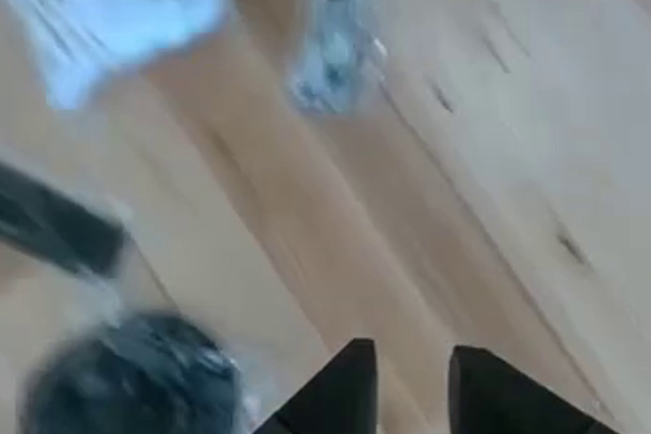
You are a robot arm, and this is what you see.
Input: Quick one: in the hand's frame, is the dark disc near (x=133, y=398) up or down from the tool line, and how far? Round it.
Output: 9cm down.
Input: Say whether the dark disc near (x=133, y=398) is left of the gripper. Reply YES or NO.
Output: YES.
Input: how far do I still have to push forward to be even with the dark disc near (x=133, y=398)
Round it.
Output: Approx. 12cm.
